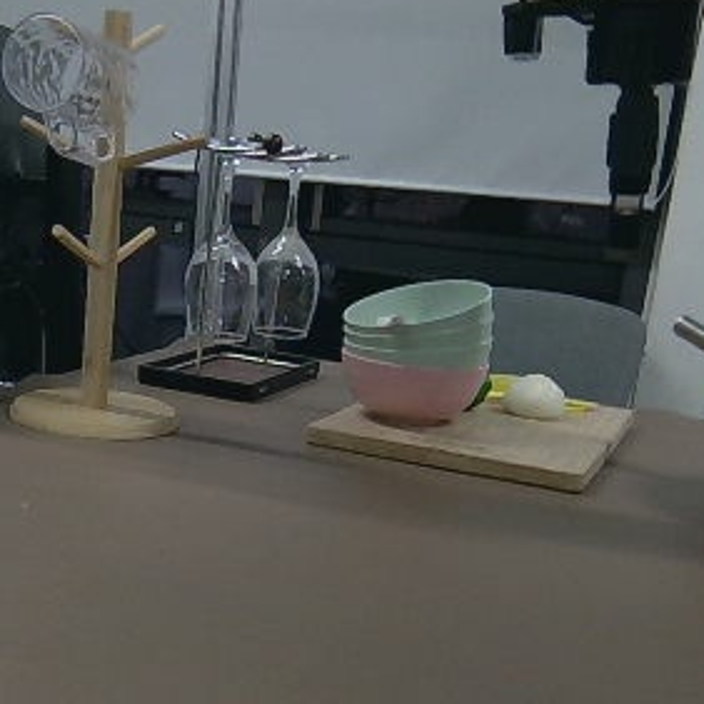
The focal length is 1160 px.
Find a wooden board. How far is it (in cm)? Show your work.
Pixel: (560, 453)
Endpoints: (310, 441), (612, 448)
Span in pixels = √((612 − 310)² + (448 − 441)²) = 302 px
Real span ≈ 26.5 cm
Distance = focal length × real span / span in pixels = 1160 × 26.5 / 302 = 101.8 cm
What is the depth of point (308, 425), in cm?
101.8
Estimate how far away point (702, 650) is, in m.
0.629
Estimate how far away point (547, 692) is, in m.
0.558
